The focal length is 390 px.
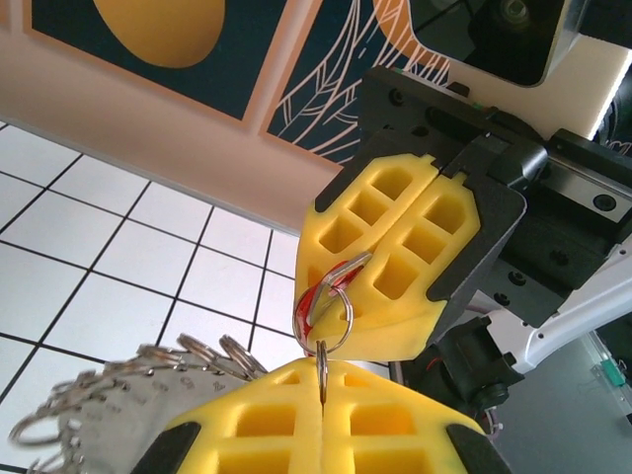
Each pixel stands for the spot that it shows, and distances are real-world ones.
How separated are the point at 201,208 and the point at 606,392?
82.0 cm

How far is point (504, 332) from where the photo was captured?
0.43 meters

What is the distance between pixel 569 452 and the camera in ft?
1.91

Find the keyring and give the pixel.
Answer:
(336, 298)

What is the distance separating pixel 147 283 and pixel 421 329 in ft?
1.39

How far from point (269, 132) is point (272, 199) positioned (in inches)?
4.95

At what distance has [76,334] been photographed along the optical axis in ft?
1.27

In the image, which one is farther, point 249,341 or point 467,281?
point 249,341

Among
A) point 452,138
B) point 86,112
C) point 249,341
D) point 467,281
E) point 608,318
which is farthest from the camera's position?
point 86,112

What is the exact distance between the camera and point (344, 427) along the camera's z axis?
0.06 m

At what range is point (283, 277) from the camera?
0.57 metres

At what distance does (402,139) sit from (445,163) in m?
0.02

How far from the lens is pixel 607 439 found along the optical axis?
2.108ft

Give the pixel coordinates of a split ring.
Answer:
[329,322]

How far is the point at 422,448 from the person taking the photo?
5.8 centimetres

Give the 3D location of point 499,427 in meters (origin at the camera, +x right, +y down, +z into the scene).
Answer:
(0.255, 0.259, 0.534)

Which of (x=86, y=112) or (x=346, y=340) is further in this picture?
(x=86, y=112)

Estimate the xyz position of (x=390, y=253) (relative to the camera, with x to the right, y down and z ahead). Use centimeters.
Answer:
(2.2, 0.4, 11.2)

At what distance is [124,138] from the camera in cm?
63.3
